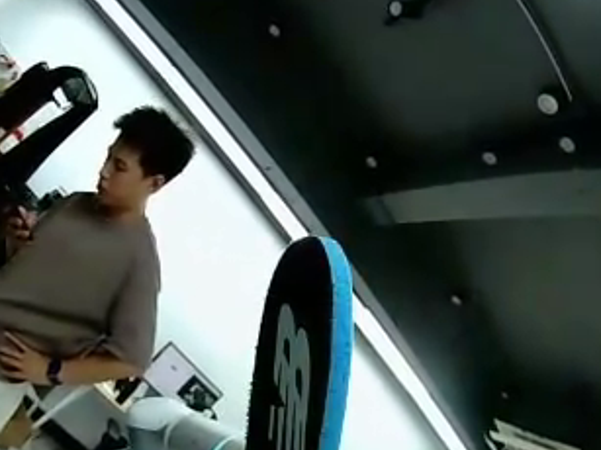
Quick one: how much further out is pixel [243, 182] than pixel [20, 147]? roughly 1.40 m
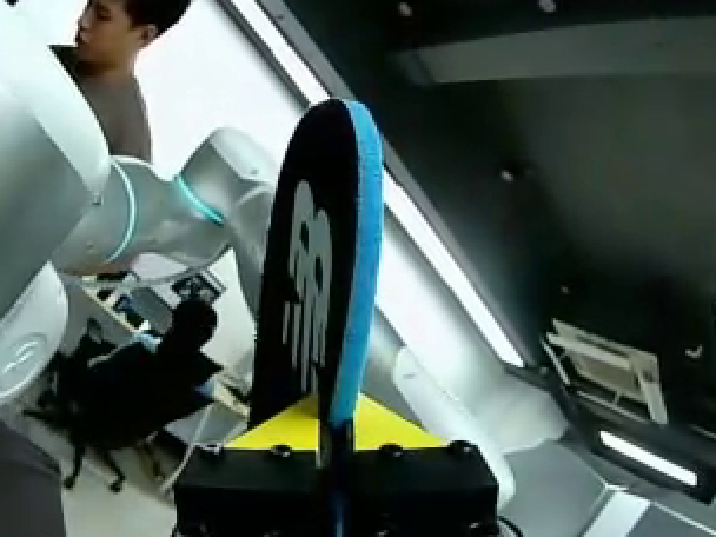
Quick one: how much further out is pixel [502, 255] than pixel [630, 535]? roughly 3.62 m
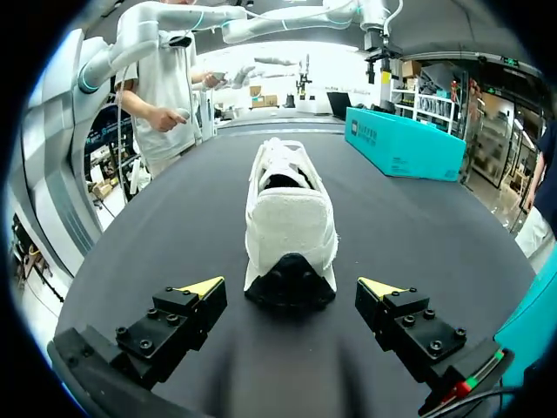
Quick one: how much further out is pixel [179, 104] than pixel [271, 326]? roughly 0.47 m
